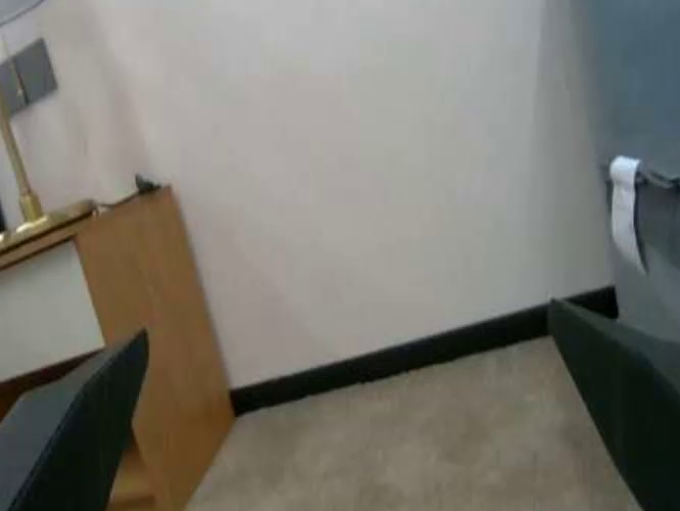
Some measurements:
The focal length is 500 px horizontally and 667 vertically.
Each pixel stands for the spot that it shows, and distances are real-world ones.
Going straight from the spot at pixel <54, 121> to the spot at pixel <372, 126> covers 75.0 cm.
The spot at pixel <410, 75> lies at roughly 96.4 cm from the camera.
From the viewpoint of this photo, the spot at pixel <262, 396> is 115.4 cm away.
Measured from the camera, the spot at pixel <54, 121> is 114.7 cm away.
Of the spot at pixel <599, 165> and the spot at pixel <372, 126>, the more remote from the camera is the spot at pixel <372, 126>.
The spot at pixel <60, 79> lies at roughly 112.6 cm from the camera.
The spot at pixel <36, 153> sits 117.3 cm from the camera.
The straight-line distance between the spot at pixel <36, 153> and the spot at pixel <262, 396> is 70.2 cm.
